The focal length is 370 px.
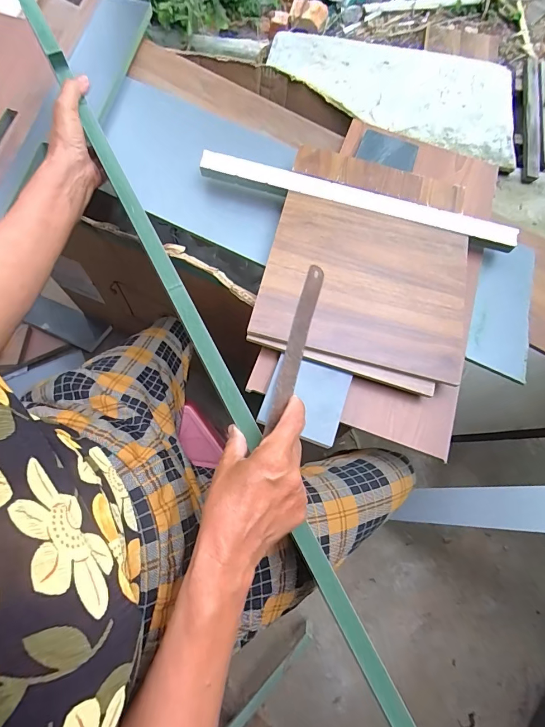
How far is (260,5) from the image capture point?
1.399 m

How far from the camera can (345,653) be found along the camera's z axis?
844mm

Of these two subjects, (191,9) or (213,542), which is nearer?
(213,542)

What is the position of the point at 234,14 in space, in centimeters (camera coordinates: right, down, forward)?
(-14.5, -132.2, 139.8)

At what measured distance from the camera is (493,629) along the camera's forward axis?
84.5 centimetres

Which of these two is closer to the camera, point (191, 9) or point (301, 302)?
point (301, 302)

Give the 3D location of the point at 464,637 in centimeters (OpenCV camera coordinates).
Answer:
(44.1, 62.9, 84.5)

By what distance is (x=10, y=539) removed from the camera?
202mm

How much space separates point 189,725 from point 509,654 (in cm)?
91.8

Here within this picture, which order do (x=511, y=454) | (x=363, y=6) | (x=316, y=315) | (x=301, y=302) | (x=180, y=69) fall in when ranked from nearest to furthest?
1. (x=301, y=302)
2. (x=316, y=315)
3. (x=180, y=69)
4. (x=511, y=454)
5. (x=363, y=6)

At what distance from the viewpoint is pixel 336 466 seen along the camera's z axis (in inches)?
19.82

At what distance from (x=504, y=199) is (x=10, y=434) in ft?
4.753

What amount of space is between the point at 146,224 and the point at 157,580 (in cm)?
35.0

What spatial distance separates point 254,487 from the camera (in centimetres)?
28.6

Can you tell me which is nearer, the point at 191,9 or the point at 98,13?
the point at 98,13

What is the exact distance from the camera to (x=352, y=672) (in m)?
0.834

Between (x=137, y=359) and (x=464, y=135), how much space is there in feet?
4.275

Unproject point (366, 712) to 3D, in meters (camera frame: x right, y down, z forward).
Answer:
(0.205, 0.764, 0.808)

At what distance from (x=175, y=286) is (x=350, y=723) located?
0.997m

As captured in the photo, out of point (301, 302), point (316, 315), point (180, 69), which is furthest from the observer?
point (180, 69)

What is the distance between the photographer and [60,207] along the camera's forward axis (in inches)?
16.04

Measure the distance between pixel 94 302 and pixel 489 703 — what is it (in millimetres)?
1290

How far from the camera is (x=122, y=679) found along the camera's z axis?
21.6cm
